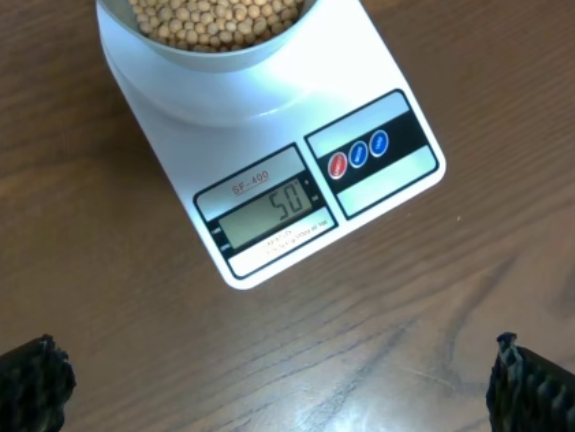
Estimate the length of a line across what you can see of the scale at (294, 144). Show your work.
True span ≈ 15.1 cm
Edge pixels: (150, 145), (373, 26)
Span in pixels = √((373 - 150)² + (145 - 26)²) = 253 px
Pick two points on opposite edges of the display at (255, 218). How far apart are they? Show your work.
True span ≈ 5.1 cm
Edge pixels: (226, 233), (305, 193)
Span in pixels = √((305 - 226)² + (233 - 193)²) = 89 px
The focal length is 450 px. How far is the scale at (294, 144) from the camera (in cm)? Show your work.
Distance from the camera = focal length · true span / span in pixels = 450 · 15.1 / 253 = 26.9 cm
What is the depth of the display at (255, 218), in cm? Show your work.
Distance from the camera = focal length · true span / span in pixels = 450 · 5.1 / 89 = 25.8 cm
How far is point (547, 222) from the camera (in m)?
0.288
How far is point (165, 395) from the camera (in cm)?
25.7
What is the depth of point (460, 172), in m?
0.287
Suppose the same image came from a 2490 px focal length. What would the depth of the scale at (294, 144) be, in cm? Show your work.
Distance from the camera = focal length · true span / span in pixels = 2490 · 15.1 / 253 = 148.6 cm
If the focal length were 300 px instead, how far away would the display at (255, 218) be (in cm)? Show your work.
Distance from the camera = focal length · true span / span in pixels = 300 · 5.1 / 89 = 17.2 cm
